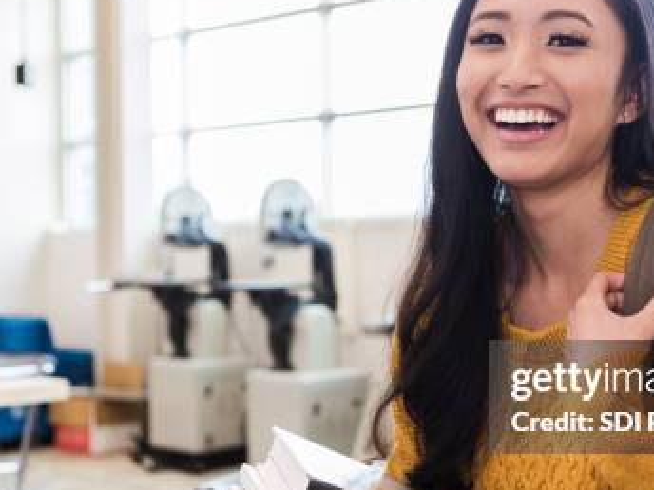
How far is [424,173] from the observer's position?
4.49ft

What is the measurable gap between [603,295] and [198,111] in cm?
714

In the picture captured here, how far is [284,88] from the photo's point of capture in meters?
7.41

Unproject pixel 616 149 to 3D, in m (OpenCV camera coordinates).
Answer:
(0.30, -0.10, 1.15)

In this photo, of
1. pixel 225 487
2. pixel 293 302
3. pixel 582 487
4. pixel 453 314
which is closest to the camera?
pixel 582 487

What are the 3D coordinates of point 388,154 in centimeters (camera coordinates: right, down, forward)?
(38, -55, 678)

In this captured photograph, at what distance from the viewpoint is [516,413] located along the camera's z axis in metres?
1.18

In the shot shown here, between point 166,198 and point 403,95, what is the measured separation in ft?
5.30

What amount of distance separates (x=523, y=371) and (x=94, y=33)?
7129mm

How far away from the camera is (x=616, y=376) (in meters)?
0.95

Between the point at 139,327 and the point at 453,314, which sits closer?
the point at 453,314

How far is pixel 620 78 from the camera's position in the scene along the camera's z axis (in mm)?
1107

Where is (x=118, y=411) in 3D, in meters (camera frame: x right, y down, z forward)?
(-1.41, 1.13, 7.56)

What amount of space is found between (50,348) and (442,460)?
748cm

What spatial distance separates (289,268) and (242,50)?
171 cm

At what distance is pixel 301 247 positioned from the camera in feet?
21.6

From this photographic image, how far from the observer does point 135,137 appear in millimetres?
7751

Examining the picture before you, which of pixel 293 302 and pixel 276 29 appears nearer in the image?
pixel 293 302

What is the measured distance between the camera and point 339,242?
6.89 meters

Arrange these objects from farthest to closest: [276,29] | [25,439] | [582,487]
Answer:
[276,29]
[25,439]
[582,487]

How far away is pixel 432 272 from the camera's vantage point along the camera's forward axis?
50.9 inches

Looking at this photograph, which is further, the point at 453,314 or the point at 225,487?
the point at 225,487

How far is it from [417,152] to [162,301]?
1.83m
